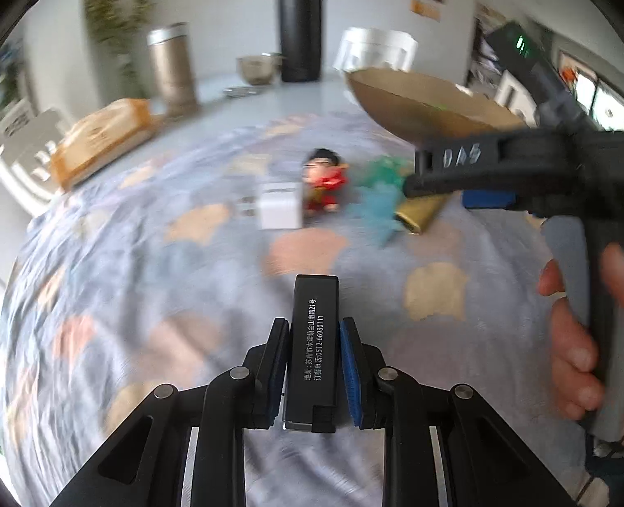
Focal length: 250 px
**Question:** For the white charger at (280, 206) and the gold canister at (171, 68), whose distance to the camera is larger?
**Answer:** the gold canister

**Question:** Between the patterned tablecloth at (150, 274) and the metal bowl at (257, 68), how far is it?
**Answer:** 54.3 cm

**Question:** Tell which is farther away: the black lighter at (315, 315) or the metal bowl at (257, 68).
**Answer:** the metal bowl

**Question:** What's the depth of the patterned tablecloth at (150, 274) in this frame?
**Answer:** 15.3 cm

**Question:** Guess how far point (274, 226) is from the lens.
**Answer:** 17.6 cm

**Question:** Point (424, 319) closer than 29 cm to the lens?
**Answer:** yes

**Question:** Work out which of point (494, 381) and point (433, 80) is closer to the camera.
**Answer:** point (494, 381)

